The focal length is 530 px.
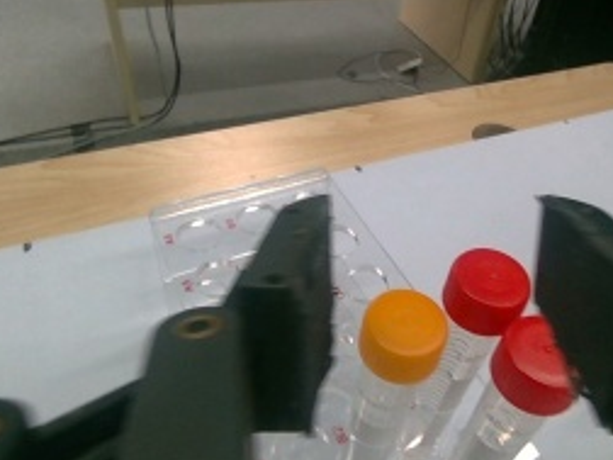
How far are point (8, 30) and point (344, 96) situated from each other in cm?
121.1

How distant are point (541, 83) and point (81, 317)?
46.2 centimetres

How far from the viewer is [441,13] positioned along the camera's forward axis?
1.895 meters

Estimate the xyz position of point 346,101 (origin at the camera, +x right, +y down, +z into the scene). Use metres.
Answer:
(0.139, -0.428, 1.753)

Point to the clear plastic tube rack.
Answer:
(220, 225)

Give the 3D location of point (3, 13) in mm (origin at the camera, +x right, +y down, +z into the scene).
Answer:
(-1093, -793, 2099)

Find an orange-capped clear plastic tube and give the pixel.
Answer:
(397, 361)

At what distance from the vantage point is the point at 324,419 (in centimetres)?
15.9

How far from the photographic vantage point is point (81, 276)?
0.949 feet

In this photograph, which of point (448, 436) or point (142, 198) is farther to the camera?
point (142, 198)

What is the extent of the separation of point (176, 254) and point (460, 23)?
1.820m

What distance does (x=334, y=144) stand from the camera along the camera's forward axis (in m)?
0.416

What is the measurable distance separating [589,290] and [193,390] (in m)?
0.059

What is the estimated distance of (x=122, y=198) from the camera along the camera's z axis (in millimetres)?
362

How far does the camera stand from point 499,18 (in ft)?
5.489

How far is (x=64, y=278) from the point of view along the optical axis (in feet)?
0.945

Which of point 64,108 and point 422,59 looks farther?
point 422,59

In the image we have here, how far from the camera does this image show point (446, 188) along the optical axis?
351 mm

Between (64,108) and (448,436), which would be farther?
(64,108)
